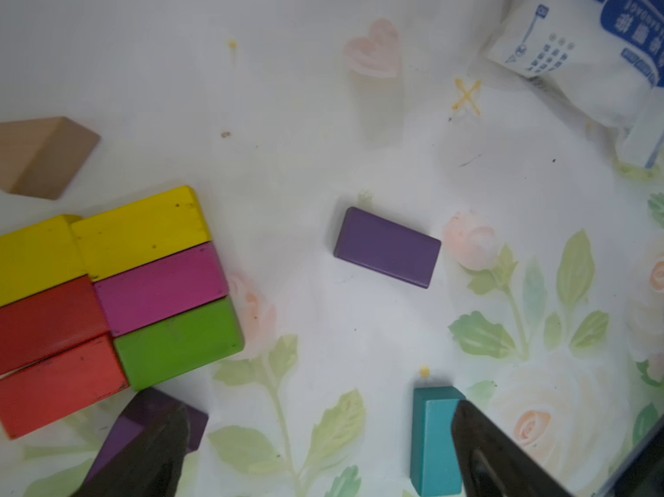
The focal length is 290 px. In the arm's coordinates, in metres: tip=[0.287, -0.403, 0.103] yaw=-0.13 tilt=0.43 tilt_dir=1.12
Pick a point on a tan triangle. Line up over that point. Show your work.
Tan triangle: pixel (22, 154)
Spot straight below the gripper: (303, 329)
Gap right in the image ≈ -0.129 m
Gap up in the image ≈ 0.090 m
Image right, in the arm's axes = (cos(yaw), sin(yaw)) = (cos(-0.13), sin(-0.13)) = (0.992, -0.130)
Image up, in the arm's axes = (-sin(yaw), cos(yaw)) = (0.130, 0.992)
Move = gap right × image right + gap up × image up = -0.129 × (0.992, -0.130) + 0.090 × (0.130, 0.992) = (-0.116, 0.106) m
New position = tip + move = (0.287, -0.403) + (-0.116, 0.106) = (0.171, -0.297) m
Distance to move = √((-0.116)² + 0.106²) = 0.157 m
Lined up before moving (within 0.02 m)? 0.157 ≥ 0.02, so no
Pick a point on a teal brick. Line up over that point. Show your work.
Teal brick: pixel (432, 440)
Spot straight below the gripper: (303, 329)
Gap right in the image ≈ 0.082 m
Gap up in the image ≈ -0.068 m
Image right, in the arm's axes = (cos(yaw), sin(yaw)) = (cos(-0.13), sin(-0.13)) = (0.992, -0.130)
Image up, in the arm's axes = (-sin(yaw), cos(yaw)) = (0.130, 0.992)
Move = gap right × image right + gap up × image up = 0.082 × (0.992, -0.130) + (-0.068) × (0.130, 0.992) = (0.073, -0.078) m
New position = tip + move = (0.287, -0.403) + (0.073, -0.078) = (0.360, -0.481) m
Distance to move = √(0.073² + (-0.078)²) = 0.107 m
Lined up before moving (within 0.02 m)? 0.107 ≥ 0.02, so no
